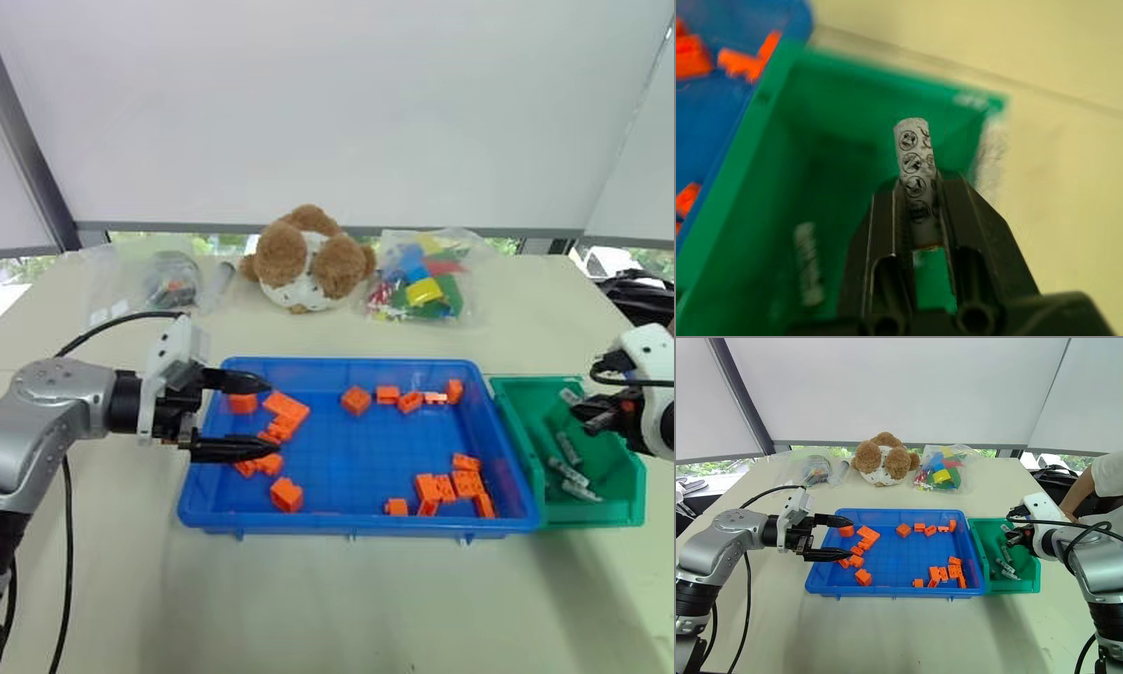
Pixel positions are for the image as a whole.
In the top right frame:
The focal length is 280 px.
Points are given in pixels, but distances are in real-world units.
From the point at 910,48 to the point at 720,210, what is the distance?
202 mm

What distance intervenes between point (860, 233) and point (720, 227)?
0.231 feet

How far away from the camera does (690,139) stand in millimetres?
185

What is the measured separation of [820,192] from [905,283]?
13.5cm

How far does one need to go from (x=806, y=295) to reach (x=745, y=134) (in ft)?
0.346

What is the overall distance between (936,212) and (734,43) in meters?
0.210

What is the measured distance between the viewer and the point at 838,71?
0.442 ft

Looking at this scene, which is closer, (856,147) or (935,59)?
(856,147)

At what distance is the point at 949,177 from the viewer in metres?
0.089

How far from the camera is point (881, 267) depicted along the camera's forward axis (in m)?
0.063

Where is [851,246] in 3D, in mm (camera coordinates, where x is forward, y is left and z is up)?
(68, 11, -19)

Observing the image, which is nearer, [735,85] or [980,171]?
[980,171]

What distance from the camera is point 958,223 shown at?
0.219 feet

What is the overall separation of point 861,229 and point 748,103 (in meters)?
0.099

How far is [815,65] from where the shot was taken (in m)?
0.133

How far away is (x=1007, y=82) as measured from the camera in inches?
10.05

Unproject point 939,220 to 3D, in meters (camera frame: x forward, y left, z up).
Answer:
(0.087, -0.014, -0.017)

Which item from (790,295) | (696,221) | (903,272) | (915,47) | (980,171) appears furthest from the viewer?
(915,47)

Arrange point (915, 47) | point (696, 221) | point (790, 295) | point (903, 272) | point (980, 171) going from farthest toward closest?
point (915, 47) > point (790, 295) > point (980, 171) > point (696, 221) > point (903, 272)

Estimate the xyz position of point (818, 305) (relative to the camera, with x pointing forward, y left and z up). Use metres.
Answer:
(0.168, 0.047, -0.084)

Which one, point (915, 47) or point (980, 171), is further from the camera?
point (915, 47)

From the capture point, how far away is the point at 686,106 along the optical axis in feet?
0.627

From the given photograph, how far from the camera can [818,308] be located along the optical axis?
16.7cm
